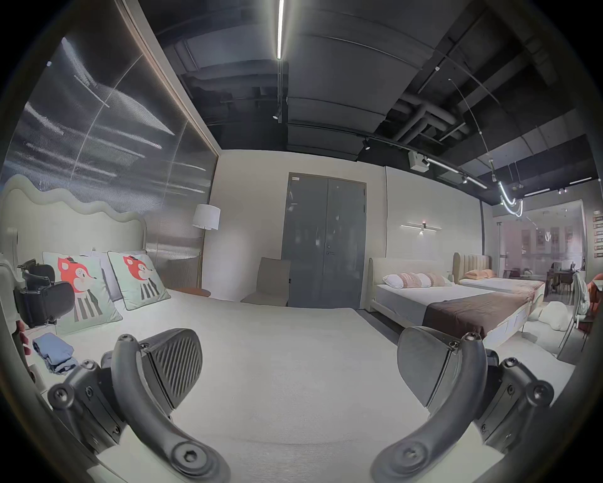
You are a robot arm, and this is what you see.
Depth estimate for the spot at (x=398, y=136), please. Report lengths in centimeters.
~286.8 cm
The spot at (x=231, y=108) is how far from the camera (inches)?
~111.3 in
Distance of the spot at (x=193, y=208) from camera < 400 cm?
Yes
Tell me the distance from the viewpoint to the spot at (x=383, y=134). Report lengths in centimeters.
~311.6 cm
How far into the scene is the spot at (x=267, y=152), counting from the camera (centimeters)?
~299.0 cm
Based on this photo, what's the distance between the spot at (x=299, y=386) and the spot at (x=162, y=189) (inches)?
~87.0 in
